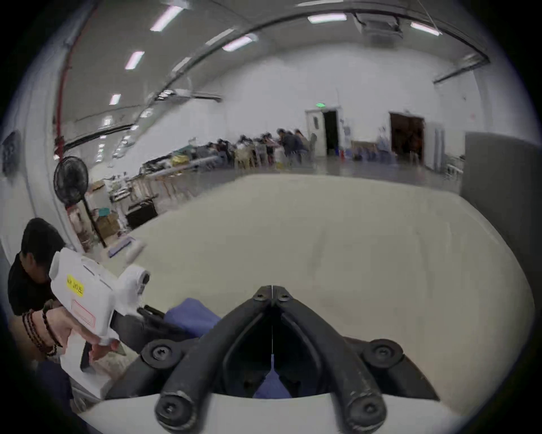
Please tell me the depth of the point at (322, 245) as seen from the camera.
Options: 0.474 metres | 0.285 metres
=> 0.474 metres
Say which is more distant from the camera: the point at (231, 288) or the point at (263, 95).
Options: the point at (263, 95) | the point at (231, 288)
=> the point at (263, 95)
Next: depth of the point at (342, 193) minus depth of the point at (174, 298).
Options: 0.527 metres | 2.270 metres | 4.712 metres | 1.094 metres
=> 0.527 metres
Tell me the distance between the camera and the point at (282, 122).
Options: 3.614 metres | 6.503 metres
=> 6.503 metres
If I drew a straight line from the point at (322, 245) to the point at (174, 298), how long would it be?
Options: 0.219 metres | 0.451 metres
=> 0.451 metres
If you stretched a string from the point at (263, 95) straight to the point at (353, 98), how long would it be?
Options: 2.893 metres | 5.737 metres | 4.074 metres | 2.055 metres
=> 4.074 metres
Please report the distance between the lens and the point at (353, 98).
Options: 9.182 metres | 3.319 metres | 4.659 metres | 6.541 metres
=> 4.659 metres
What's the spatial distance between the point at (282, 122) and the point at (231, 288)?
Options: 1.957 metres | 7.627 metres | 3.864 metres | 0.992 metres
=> 7.627 metres
